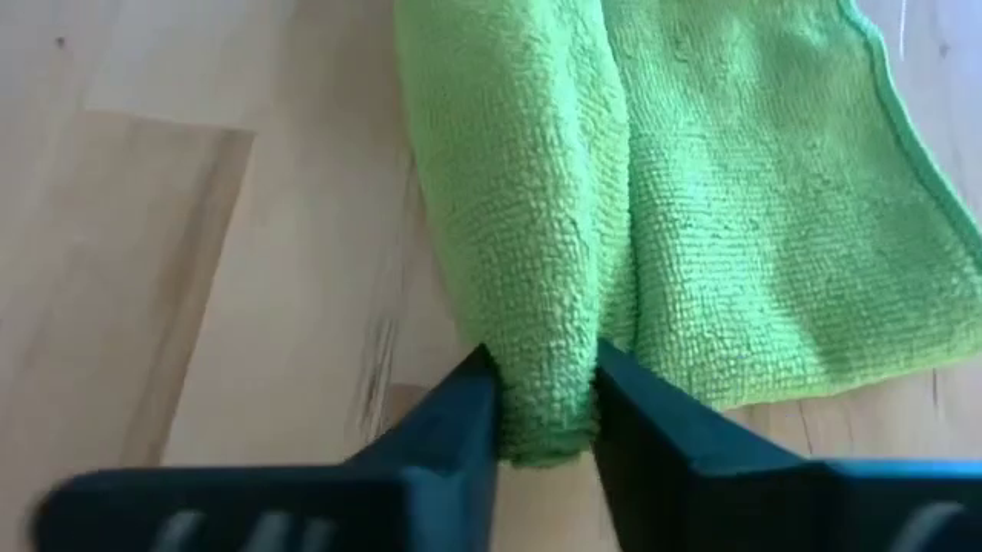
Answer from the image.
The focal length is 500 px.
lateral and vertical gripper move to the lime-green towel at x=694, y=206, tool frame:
4 cm to the right, 3 cm up.
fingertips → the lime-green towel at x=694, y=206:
5 cm.
